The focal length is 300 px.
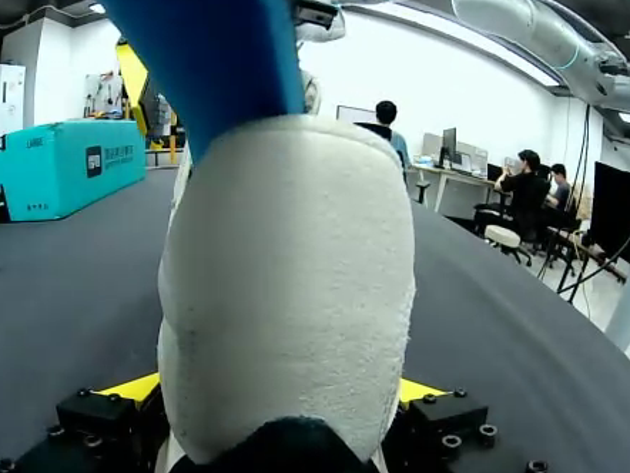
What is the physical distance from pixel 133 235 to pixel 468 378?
1.180 feet

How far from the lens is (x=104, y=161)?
0.473 meters

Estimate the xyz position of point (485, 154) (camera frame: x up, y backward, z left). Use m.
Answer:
(1.133, -3.508, -2.325)

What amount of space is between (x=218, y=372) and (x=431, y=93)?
394.5 cm

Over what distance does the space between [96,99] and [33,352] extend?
3.838 meters

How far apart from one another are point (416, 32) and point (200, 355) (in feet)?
13.482

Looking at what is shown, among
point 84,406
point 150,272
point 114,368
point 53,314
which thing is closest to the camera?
point 84,406

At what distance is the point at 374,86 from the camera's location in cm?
312.2

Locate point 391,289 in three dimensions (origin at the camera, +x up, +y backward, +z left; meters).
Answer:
(-0.012, -0.065, -0.017)

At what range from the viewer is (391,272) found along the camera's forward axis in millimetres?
66

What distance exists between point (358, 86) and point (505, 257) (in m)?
3.224

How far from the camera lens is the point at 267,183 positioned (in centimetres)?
6.6

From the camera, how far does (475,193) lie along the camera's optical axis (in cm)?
339.9

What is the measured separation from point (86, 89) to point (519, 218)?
511.4 cm

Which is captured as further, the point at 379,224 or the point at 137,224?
the point at 137,224

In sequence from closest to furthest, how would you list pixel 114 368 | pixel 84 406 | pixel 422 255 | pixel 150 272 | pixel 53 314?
1. pixel 84 406
2. pixel 114 368
3. pixel 53 314
4. pixel 150 272
5. pixel 422 255

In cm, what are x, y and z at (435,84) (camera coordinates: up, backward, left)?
(189.1, -320.3, -154.5)

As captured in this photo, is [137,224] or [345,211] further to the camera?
[137,224]

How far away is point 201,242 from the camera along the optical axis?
6.4 centimetres

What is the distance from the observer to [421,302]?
239mm

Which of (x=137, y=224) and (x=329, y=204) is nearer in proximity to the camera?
(x=329, y=204)

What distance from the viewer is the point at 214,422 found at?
0.181 feet

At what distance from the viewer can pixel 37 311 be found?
5.81 inches
